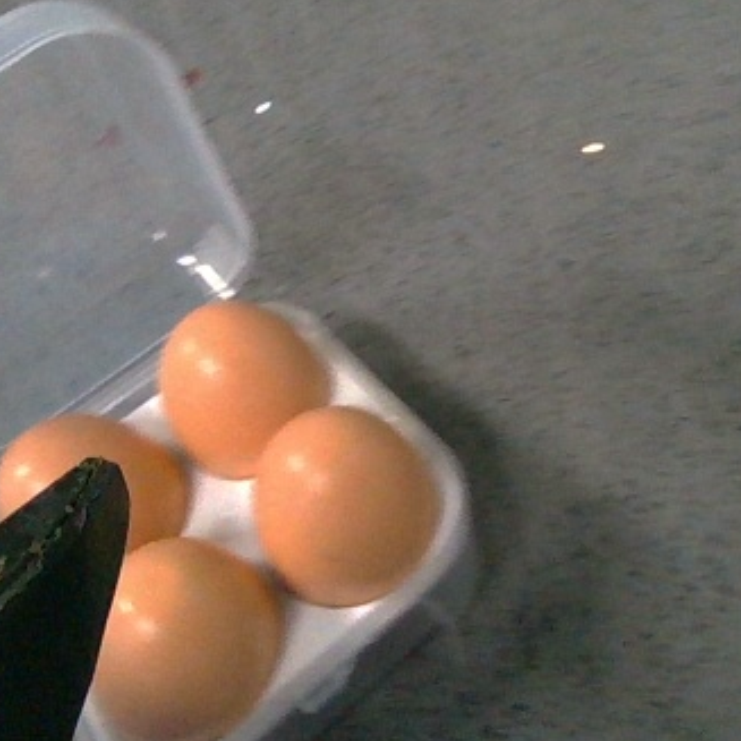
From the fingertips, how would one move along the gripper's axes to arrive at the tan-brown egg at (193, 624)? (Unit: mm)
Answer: 50 millimeters left; 79 millimeters down; 46 millimeters forward
